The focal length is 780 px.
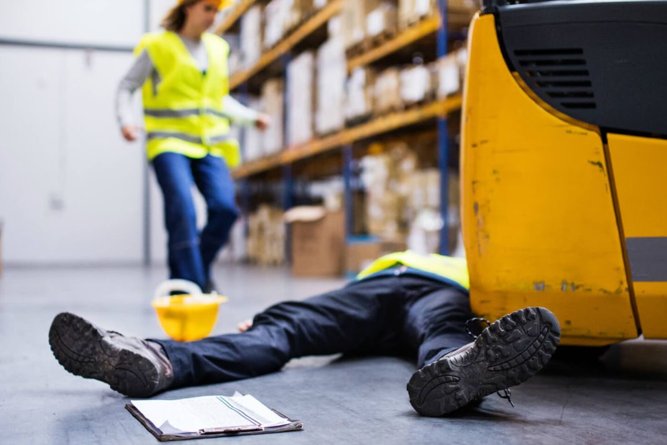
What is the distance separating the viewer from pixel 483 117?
202 centimetres

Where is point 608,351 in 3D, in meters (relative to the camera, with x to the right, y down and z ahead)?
(0.97, 0.46, 2.75)

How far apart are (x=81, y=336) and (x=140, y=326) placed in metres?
1.72

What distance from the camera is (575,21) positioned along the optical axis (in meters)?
1.95

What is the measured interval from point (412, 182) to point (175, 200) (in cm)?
274

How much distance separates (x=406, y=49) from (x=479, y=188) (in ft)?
16.3

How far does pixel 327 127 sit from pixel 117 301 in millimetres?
3190

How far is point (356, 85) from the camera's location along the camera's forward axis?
6.98 meters

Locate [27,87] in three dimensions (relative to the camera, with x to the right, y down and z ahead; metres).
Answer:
(-4.87, -2.15, 12.53)

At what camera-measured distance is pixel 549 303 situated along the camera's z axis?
1994 mm

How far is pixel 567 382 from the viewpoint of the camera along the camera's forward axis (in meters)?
2.16

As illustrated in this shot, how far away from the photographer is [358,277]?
256cm

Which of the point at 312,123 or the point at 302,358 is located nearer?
the point at 302,358

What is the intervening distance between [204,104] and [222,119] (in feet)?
0.56

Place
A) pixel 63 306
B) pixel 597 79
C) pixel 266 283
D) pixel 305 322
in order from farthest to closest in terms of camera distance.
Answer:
1. pixel 266 283
2. pixel 63 306
3. pixel 305 322
4. pixel 597 79

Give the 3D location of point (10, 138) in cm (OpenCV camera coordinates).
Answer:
(-508, -132, 1239)

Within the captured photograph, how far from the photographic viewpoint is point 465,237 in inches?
83.0

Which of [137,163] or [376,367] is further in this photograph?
[137,163]

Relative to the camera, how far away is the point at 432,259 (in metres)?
2.50

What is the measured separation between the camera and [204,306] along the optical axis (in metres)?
2.76

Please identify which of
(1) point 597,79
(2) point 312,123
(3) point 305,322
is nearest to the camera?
(1) point 597,79

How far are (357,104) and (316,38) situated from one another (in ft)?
7.25
